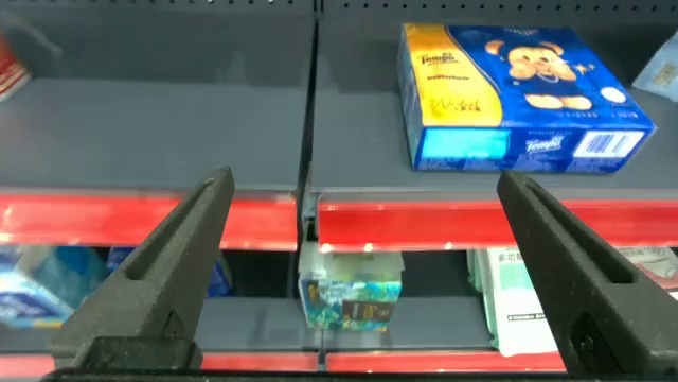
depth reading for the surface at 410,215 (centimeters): 25
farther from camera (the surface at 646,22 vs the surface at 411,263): surface at 411,263
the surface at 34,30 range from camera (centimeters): 40
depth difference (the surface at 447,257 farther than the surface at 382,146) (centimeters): 39
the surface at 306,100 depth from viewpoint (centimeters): 33
